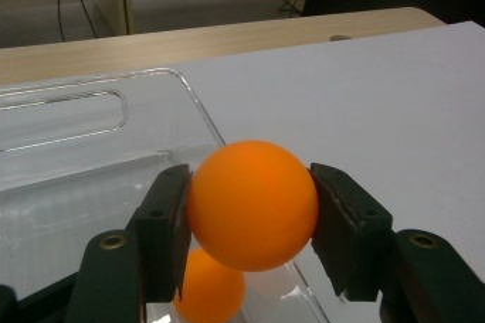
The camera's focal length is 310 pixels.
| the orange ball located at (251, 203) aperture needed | 3.3 centimeters |
